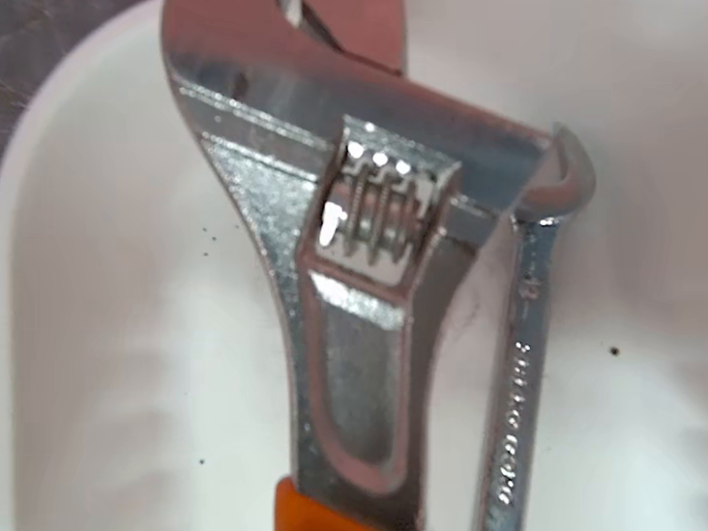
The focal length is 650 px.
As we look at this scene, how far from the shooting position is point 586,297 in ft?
0.59

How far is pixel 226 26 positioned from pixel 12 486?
0.10 meters

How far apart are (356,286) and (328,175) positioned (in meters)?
0.01

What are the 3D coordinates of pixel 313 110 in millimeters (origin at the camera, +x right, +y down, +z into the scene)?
(-5, -20, 88)

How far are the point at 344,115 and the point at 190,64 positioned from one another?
2.3cm

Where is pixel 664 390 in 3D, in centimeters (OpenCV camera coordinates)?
(8.5, 3.1, 17.9)

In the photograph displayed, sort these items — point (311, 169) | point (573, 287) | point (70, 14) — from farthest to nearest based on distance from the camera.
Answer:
point (70, 14) → point (573, 287) → point (311, 169)

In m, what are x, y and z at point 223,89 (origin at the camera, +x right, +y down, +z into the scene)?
(-0.018, -0.023, 0.089)

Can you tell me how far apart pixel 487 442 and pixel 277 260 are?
110 millimetres

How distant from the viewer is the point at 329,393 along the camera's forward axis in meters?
0.09

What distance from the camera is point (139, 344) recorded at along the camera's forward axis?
0.18 meters

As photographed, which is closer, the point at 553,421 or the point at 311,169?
the point at 311,169

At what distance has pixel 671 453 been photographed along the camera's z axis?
0.583ft

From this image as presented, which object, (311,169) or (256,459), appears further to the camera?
(256,459)

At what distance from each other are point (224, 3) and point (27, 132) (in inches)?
2.73

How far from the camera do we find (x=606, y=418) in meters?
0.18

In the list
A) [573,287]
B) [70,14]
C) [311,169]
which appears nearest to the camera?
[311,169]

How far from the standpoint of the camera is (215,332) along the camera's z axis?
195 millimetres

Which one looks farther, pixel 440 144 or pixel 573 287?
pixel 573 287

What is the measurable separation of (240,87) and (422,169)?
2.7 centimetres

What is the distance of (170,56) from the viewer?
91mm

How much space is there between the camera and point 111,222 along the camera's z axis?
0.17 metres

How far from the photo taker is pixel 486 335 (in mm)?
185
